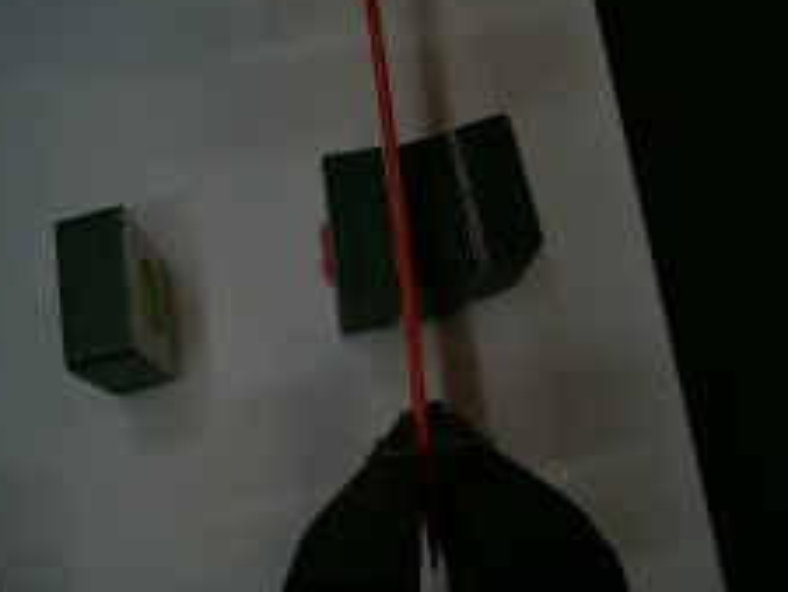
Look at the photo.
(1) How wide does the hand have to open to take the block at <113, 292>? Round it.
Solution: About 3cm, judging by the image.
(2) I want to know how far the block at <113, 292> is from the camera. Round it.
Solution: Depth: 15cm.
